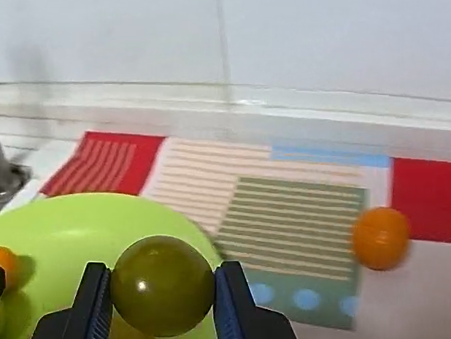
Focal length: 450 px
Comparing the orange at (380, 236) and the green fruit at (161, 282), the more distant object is the orange.
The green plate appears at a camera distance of 13.2 in.
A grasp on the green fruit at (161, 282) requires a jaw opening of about 1.0 in.
